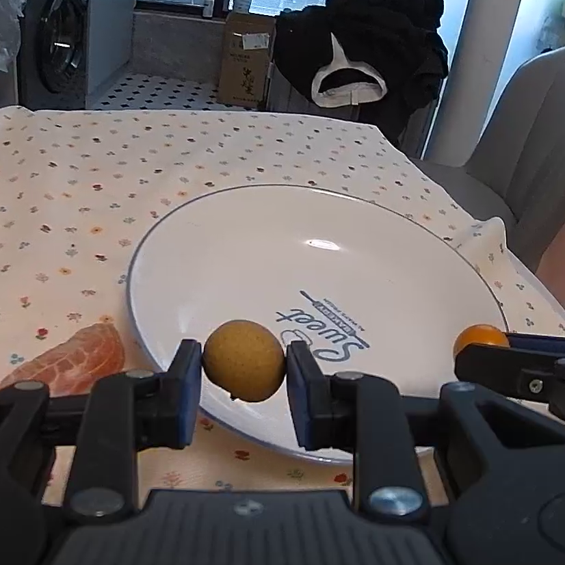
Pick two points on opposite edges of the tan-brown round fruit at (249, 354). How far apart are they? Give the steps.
Physical span ≈ 2.1 cm
Endpoints: (222, 388), (269, 331)
Span in the image = √((269 - 222)² + (388 - 331)²) = 74 px
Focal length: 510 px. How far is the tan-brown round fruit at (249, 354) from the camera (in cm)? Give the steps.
Distance from the camera = focal length · physical span / span in the image = 510 · 2.1 / 74 = 14.5 cm
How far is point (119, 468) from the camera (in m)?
0.068
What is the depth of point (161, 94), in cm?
252.9
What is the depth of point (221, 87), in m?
2.479
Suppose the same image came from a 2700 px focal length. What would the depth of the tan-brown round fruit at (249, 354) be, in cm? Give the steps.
Distance from the camera = focal length · physical span / span in the image = 2700 · 2.1 / 74 = 76.6 cm
